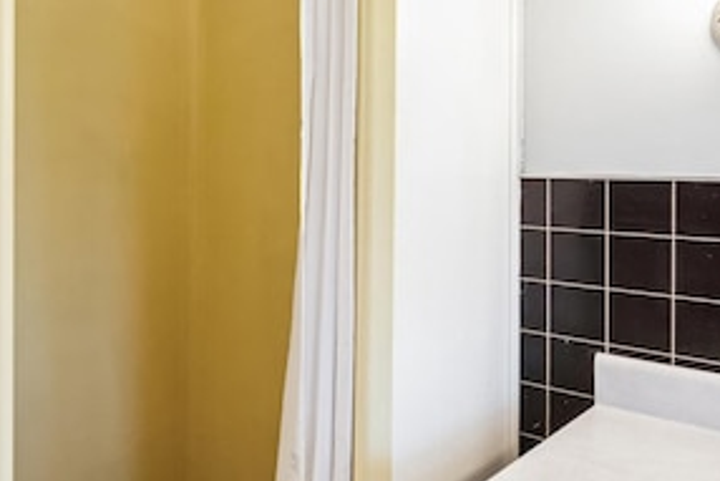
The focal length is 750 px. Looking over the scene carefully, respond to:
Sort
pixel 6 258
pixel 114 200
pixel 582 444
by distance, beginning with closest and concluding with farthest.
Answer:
pixel 6 258 → pixel 582 444 → pixel 114 200

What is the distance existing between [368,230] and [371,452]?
35 cm

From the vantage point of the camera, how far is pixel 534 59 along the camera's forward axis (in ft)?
5.32

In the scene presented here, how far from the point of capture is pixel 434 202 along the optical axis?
137 centimetres

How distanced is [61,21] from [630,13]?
49.9 inches

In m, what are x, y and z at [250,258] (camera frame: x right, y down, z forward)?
(-0.31, 0.05, 2.07)

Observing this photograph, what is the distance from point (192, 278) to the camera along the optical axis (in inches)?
86.4

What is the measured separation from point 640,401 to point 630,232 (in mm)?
312

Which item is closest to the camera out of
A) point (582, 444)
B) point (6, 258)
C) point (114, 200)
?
point (6, 258)

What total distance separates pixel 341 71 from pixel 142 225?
37.7 inches

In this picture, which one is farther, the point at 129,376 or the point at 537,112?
the point at 129,376

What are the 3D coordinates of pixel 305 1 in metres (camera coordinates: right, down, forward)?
(-0.10, -0.43, 1.34)

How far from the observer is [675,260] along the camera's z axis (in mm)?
1535

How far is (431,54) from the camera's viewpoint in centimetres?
133

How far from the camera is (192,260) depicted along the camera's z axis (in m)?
2.19

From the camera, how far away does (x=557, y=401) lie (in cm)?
167

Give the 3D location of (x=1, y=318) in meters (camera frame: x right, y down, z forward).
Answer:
(-0.57, 0.13, 1.13)

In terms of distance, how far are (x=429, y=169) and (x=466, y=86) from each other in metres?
0.21

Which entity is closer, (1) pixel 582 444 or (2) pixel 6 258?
(2) pixel 6 258

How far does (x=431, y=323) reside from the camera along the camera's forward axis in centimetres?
139

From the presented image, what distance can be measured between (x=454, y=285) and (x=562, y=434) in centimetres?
31

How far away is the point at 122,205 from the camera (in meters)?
1.96

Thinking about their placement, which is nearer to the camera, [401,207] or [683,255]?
[401,207]
